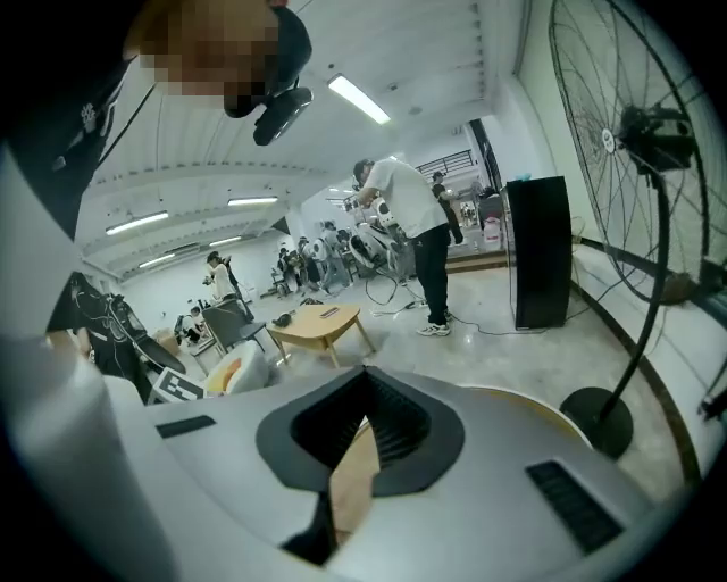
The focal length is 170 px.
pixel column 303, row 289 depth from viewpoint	526 cm
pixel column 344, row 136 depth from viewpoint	269 cm
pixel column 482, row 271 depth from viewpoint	254 cm
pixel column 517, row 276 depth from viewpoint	102 cm
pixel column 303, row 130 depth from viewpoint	214 cm
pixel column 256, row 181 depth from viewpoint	313 cm
